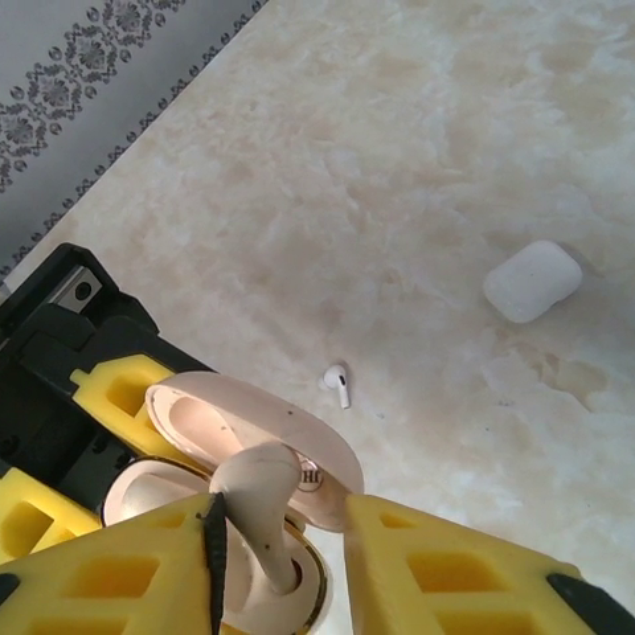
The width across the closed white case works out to 60 millimeters.
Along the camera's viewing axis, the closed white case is 352 millimeters out.
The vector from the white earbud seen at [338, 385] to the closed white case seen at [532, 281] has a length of 154 millimeters.
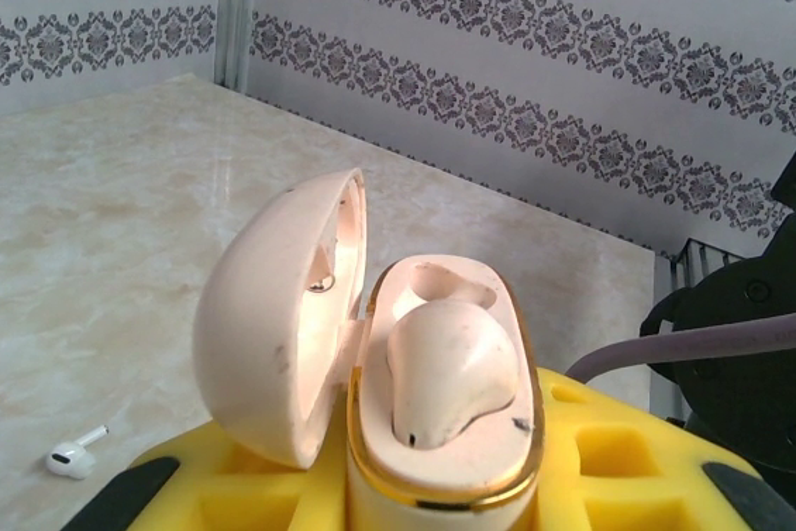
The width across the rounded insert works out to 14 millimeters.
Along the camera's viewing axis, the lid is 59 millimeters out.
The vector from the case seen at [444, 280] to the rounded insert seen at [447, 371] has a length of 35 millimeters.
